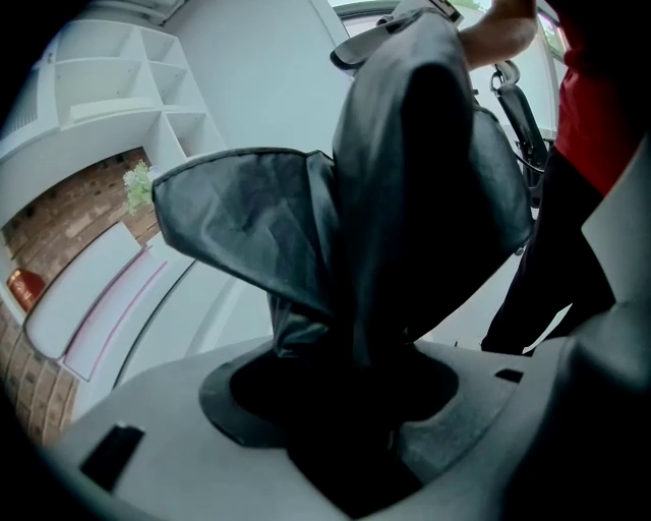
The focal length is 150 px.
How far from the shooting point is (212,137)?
57.2 cm

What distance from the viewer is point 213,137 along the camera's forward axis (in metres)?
0.573

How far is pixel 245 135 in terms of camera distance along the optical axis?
32.04 inches

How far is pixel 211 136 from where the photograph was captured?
0.567 meters

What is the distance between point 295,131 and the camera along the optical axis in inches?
32.74

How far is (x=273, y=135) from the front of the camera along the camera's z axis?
83.8 cm
